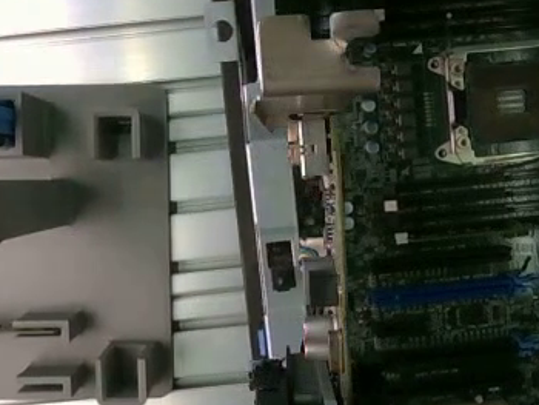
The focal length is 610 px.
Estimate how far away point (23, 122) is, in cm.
35.7
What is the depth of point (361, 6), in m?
0.376
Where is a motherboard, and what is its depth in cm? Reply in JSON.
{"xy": [530, 230], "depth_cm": 38.8}
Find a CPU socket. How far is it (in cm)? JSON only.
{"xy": [510, 93], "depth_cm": 38.2}
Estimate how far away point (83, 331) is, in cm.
40.1
